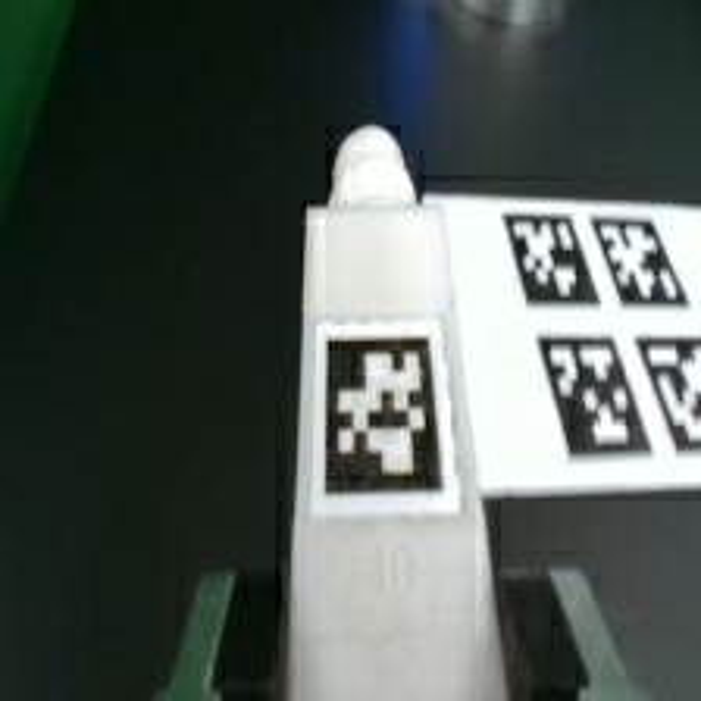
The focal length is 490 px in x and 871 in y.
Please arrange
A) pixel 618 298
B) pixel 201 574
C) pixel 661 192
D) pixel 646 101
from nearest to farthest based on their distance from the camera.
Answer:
pixel 201 574
pixel 618 298
pixel 661 192
pixel 646 101

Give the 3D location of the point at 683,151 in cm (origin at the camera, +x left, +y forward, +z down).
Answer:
(-25.3, 38.2, -8.4)

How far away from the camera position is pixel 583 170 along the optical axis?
0.356m

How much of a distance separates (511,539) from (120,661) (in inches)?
6.60

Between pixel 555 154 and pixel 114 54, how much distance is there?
0.314 metres

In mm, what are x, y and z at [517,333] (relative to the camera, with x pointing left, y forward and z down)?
(-92, 282, -4)

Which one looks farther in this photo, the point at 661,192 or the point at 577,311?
the point at 661,192

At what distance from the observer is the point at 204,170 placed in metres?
0.306

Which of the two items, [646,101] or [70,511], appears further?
[646,101]

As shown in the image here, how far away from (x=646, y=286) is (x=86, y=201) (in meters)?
0.338

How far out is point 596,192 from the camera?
1.136 ft

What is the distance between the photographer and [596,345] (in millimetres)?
285

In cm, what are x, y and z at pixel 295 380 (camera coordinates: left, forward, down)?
(3.0, 24.8, 1.0)

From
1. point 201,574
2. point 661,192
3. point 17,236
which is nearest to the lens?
point 201,574

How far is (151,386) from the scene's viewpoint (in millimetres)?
237

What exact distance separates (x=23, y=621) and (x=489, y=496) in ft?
0.651

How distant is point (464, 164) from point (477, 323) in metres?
0.088

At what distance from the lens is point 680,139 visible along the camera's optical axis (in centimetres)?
38.9

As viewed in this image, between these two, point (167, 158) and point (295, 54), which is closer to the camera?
point (167, 158)

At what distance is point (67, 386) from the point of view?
232mm

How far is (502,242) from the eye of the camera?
31.2 cm

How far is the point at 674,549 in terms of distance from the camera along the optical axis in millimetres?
238

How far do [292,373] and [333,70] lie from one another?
172 mm
